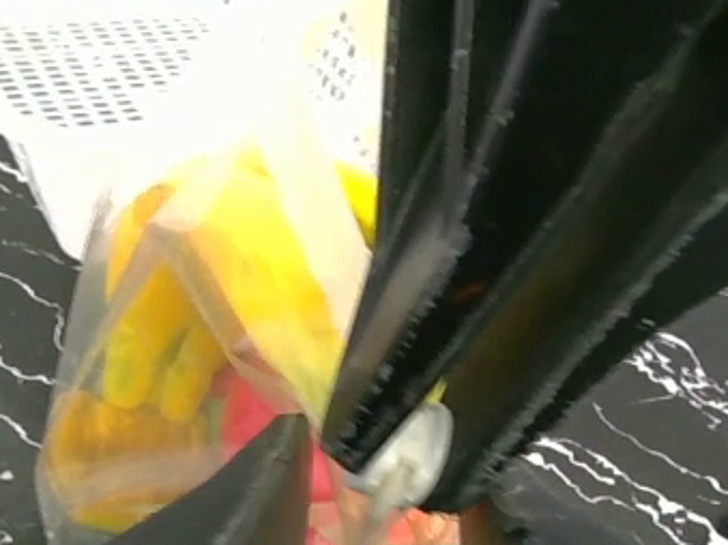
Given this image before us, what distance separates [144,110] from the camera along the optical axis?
0.556 m

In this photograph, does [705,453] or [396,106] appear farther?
[705,453]

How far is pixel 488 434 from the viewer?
101 millimetres

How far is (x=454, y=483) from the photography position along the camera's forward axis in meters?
0.107

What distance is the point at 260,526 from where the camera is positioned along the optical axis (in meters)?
0.107

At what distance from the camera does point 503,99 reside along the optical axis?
0.078 m

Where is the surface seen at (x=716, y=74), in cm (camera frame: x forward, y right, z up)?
(8.4, 3.5, 2.0)

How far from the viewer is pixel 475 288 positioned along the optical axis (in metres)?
0.089

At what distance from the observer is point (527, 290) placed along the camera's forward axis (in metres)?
0.102

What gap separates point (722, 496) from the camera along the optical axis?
414 mm

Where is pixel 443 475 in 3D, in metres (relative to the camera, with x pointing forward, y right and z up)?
(0.107, 0.010, -0.026)

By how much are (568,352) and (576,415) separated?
361mm

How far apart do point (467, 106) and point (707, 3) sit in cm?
3.2

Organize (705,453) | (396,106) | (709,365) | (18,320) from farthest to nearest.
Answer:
(709,365), (705,453), (18,320), (396,106)

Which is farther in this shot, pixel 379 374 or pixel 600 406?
pixel 600 406

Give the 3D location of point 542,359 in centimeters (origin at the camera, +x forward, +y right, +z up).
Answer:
(9.5, 2.0, -1.0)

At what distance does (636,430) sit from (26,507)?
0.300 meters

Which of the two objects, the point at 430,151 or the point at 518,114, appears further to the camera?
the point at 430,151

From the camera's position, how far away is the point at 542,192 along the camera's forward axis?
0.268 ft

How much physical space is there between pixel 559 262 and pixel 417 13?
1.71 inches

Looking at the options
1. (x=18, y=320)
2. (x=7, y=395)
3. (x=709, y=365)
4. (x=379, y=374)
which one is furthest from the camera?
(x=709, y=365)

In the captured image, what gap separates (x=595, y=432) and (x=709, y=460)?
0.211 ft

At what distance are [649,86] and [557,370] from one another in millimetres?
34
